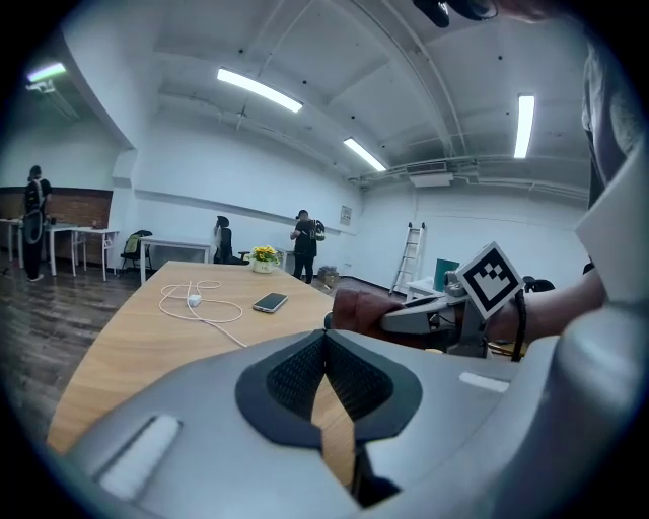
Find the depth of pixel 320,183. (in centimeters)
~370.4 cm
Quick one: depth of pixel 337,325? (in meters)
~0.250 m
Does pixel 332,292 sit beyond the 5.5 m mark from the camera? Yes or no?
No
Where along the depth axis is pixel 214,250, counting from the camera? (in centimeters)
~247.2 cm
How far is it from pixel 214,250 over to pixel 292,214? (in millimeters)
~1809 mm
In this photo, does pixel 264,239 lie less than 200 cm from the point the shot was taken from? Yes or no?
No
